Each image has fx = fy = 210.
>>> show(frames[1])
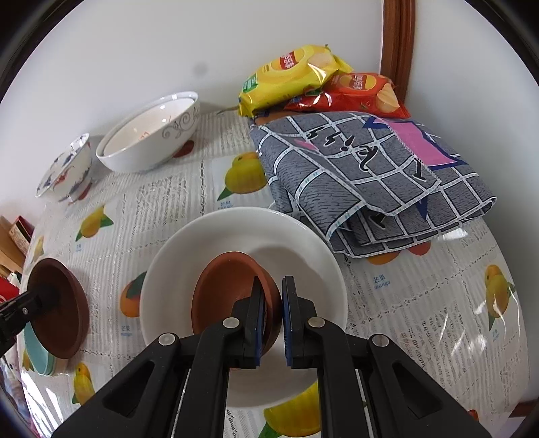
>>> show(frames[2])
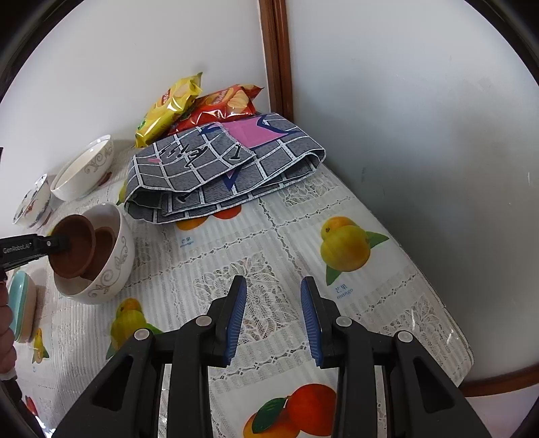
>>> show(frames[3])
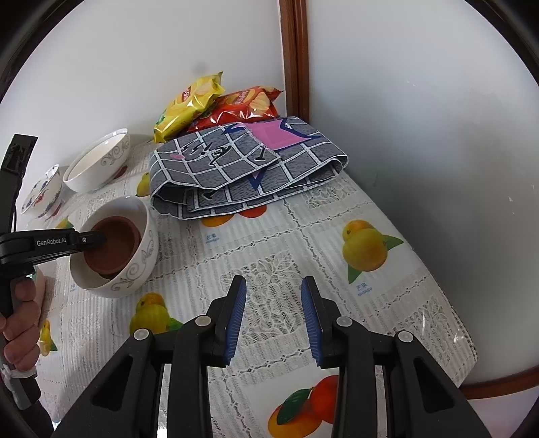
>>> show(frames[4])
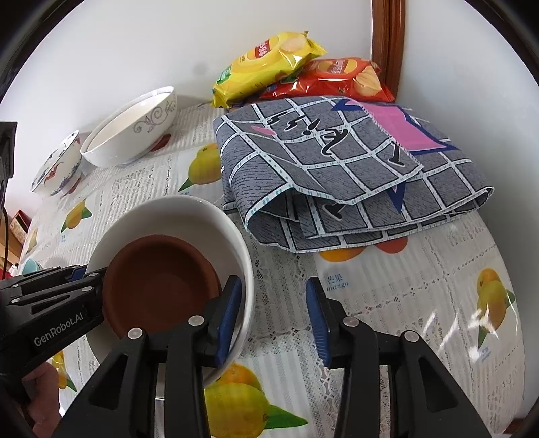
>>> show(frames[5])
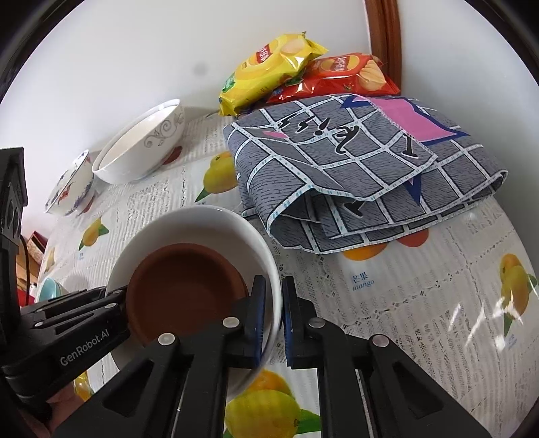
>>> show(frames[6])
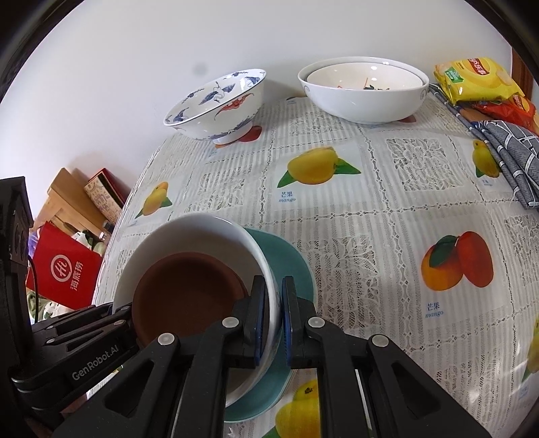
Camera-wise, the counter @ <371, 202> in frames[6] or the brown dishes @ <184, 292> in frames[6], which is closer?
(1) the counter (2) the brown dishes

2

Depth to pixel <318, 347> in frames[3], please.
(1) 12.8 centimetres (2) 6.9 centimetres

2

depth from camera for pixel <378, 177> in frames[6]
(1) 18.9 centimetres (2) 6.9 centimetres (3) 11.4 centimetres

1

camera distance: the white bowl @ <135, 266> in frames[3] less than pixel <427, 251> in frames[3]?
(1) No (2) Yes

2

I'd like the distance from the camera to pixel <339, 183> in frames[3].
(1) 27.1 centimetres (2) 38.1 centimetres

1

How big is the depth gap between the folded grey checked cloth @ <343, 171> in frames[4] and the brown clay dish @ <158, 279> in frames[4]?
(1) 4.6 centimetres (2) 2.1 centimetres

1

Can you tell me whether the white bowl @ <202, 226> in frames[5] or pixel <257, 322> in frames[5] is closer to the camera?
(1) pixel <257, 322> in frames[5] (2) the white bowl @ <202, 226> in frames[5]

1

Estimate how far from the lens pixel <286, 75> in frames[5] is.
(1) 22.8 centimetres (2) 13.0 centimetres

1

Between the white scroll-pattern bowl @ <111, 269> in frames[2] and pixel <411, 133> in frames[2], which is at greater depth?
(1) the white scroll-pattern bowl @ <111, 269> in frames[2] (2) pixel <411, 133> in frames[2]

2

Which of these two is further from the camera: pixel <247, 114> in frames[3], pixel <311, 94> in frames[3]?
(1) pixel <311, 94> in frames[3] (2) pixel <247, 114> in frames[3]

1

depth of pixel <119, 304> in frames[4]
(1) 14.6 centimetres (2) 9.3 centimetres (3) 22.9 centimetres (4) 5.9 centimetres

2

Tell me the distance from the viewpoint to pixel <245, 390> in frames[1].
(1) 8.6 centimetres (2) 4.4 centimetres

1

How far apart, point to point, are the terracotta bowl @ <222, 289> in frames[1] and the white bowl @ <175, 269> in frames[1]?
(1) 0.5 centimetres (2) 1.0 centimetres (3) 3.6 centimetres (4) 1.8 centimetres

3

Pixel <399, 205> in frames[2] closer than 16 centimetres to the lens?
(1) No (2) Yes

1

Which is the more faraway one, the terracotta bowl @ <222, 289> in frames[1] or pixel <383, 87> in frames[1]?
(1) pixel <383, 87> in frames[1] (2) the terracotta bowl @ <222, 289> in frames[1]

1

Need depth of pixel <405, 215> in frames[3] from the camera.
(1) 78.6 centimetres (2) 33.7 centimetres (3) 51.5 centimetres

2

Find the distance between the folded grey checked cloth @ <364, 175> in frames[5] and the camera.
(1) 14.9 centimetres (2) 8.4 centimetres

1

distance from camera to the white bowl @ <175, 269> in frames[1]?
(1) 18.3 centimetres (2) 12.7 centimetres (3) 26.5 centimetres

2

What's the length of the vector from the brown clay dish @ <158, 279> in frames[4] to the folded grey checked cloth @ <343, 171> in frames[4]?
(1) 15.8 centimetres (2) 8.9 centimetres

1

